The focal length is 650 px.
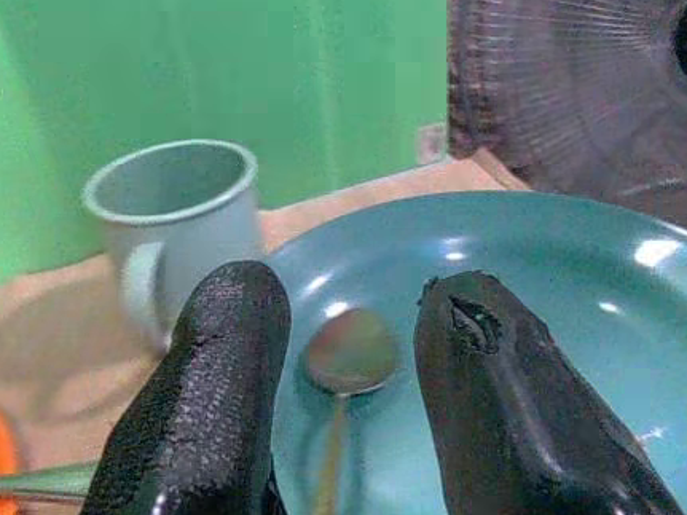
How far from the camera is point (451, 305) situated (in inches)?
3.44

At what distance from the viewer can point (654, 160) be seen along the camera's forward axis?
0.652 m

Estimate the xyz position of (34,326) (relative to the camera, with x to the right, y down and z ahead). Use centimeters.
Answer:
(-16.4, 3.6, 33.3)

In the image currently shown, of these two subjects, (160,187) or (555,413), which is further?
(160,187)

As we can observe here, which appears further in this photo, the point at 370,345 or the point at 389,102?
the point at 389,102

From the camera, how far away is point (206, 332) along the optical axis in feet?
0.241

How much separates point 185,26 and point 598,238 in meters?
0.233

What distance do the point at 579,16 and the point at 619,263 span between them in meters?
0.342

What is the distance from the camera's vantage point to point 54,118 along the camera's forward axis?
1.091 ft

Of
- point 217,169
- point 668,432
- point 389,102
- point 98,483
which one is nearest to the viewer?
point 98,483

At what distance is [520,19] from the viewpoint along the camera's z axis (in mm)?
566

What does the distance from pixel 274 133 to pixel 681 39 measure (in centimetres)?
39.4

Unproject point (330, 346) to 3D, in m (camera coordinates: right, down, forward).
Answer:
(-0.006, 0.039, 0.285)

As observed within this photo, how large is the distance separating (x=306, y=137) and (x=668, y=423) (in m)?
0.248

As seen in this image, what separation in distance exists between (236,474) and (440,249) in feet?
0.901

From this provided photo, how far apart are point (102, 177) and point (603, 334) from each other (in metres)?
0.242

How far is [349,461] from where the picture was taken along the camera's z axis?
23.9 cm

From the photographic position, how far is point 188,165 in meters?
0.326

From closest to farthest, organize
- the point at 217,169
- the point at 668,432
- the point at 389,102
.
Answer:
1. the point at 668,432
2. the point at 217,169
3. the point at 389,102

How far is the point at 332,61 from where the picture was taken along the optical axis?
378 millimetres

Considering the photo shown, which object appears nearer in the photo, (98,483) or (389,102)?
(98,483)

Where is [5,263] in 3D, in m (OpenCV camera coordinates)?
(-0.195, 0.004, 0.360)

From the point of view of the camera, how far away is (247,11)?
34.3 cm
